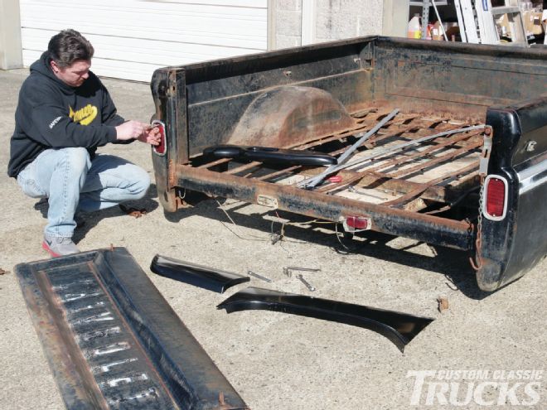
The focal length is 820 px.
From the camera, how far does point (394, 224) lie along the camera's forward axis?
4.28 metres

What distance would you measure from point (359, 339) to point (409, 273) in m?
0.89

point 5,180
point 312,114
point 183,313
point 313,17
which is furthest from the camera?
point 313,17

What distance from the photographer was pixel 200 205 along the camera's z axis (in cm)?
612

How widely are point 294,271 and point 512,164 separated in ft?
5.06

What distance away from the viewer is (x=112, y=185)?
546cm

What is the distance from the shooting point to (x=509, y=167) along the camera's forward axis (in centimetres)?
389

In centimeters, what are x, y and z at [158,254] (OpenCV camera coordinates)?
(-72, 31, 516)

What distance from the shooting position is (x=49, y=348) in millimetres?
3861

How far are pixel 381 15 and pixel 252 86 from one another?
11.7 ft

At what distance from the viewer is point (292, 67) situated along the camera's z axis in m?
6.00

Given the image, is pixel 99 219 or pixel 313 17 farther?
pixel 313 17

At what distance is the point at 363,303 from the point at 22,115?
2.41 meters

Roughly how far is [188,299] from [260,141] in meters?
1.42

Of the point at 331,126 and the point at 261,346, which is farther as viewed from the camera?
the point at 331,126

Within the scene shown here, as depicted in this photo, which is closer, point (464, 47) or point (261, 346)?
point (261, 346)

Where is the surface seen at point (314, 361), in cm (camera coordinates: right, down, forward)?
(19, 74, 388)

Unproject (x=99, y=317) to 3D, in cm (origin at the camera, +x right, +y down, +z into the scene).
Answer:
(-89, 58, 421)

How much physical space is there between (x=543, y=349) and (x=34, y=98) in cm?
324

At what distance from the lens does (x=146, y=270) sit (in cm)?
495

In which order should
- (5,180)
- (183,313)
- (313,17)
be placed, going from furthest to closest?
(313,17) > (5,180) > (183,313)

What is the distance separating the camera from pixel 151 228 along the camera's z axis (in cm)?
568

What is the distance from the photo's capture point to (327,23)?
362 inches
